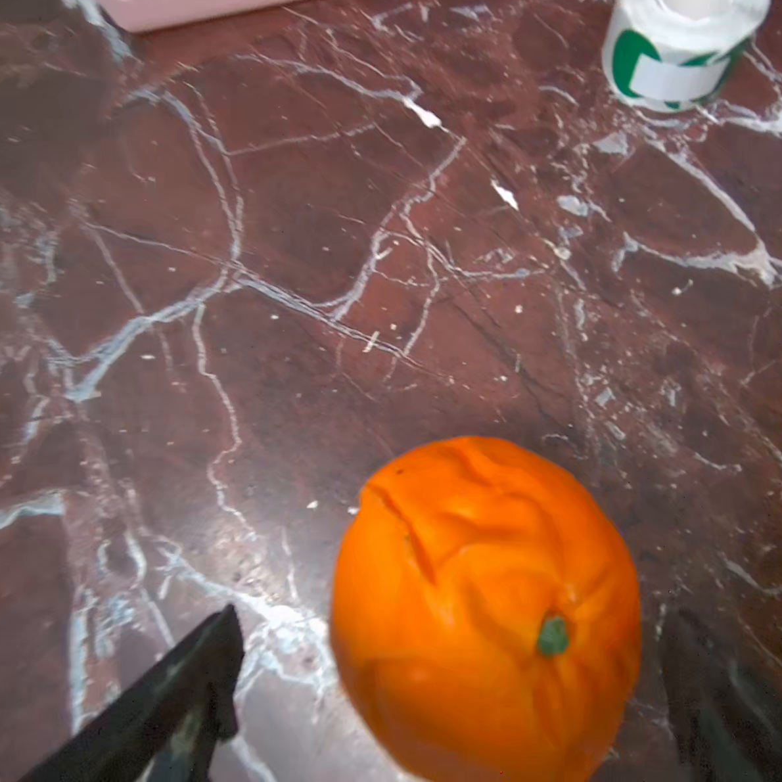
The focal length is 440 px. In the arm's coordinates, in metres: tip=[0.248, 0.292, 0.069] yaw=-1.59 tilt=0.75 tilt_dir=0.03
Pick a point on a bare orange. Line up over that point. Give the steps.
Bare orange: at (485, 608)
Where the gripper would land: (450, 634)
Gap right in the image ≈ 0.007 m
Gap up in the image ≈ 0.007 m
Image right, in the arm's axes = (cos(yaw), sin(yaw)) = (cos(-1.59), sin(-1.59)) = (-0.019, -1.000)
Image up, in the arm's axes = (-sin(yaw), cos(yaw)) = (1.000, -0.019)
Move = gap right × image right + gap up × image up = 0.007 × (-0.019, -1.000) + 0.007 × (1.000, -0.019) = (0.007, -0.007) m
Goal = tip + move = (0.248, 0.292) + (0.007, -0.007) = (0.255, 0.285) m
Length of the move = √(0.007² + (-0.007)²) = 0.010 m
Already lined up (within 0.02 m)? 0.010 < 0.02, so yes
